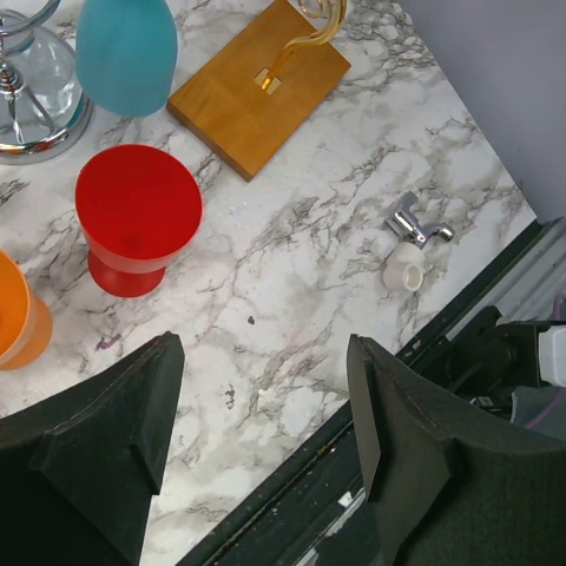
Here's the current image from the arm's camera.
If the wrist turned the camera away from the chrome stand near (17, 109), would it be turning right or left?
right
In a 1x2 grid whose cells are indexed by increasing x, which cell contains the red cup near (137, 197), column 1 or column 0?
column 0
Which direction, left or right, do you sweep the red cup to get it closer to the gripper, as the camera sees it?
right
